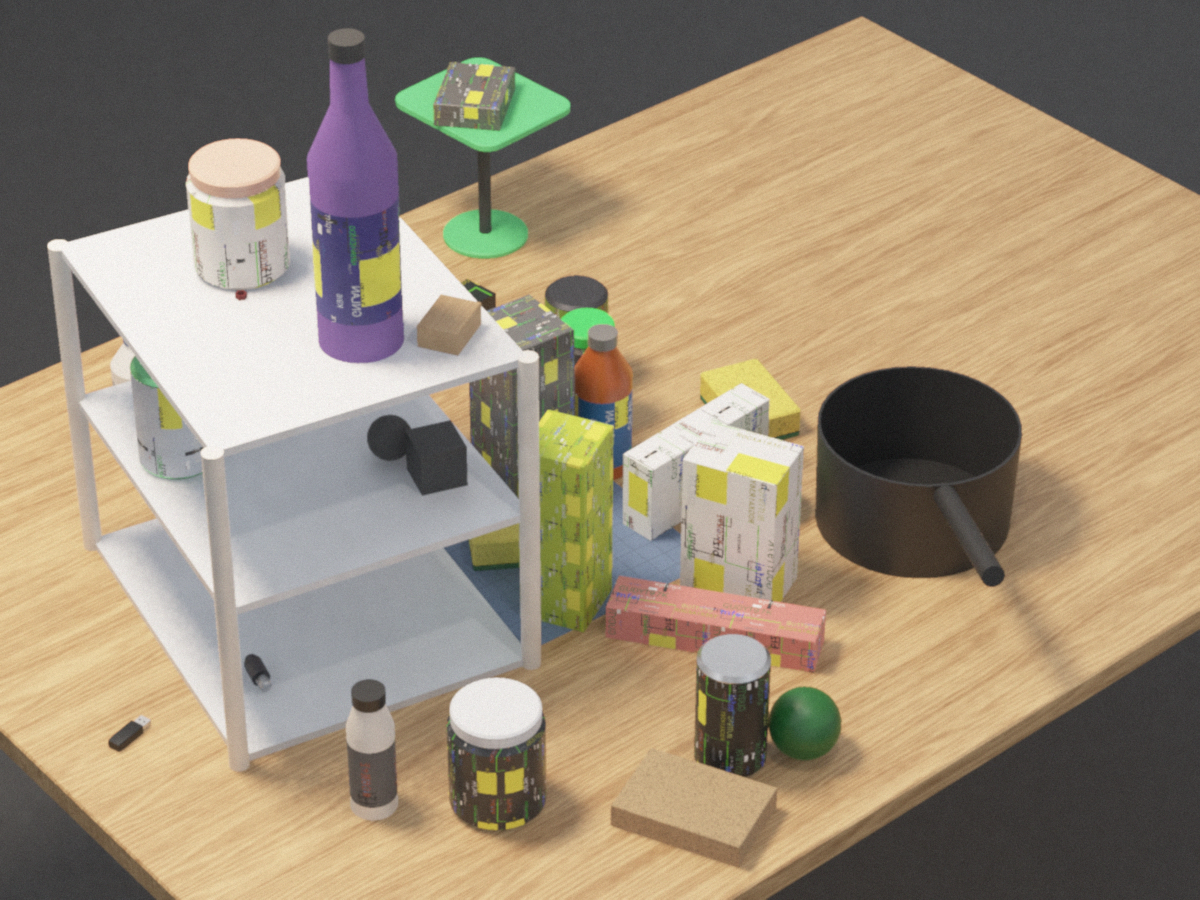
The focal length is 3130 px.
Question: Is the separation between the box located at (x=694, y=807) and the camera under 4 metres?
Options: No | Yes
Answer: Yes

Question: Please tell me the depth of the cube located at (x=436, y=457) as seen from the camera.
Options: 1.5 metres | 2.8 metres | 0.8 metres
Answer: 2.8 metres

Question: depth from camera for the point at (x=526, y=668)
Options: 2.0 metres | 1.4 metres | 2.9 metres | 1.0 metres
Answer: 2.9 metres

